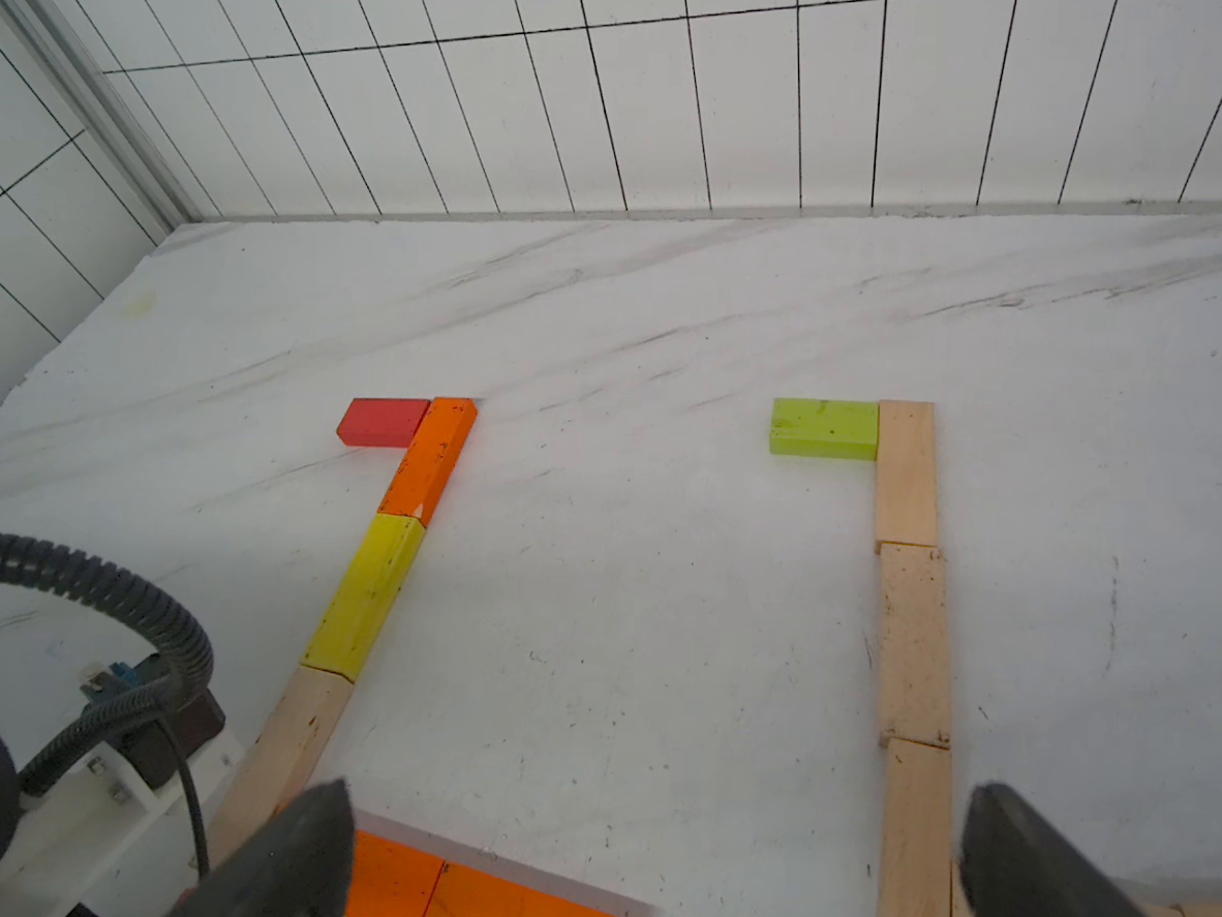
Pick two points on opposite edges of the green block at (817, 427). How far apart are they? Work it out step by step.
True size ~ 6.0 cm
Opposite edges: (771, 423), (879, 433)
Size in pixels = sqrt((879 - 771)**2 + (433 - 423)**2) = 108 px
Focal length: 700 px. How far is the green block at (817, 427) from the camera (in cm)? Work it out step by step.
Distance = focal length * true size / size in pixels = 700 * 6.0 / 108 = 38.9 cm
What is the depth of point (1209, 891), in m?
0.254
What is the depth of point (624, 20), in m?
0.496
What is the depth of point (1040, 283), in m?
0.452
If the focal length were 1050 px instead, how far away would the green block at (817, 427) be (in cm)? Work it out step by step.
Distance = focal length * true size / size in pixels = 1050 * 6.0 / 108 = 58.3 cm
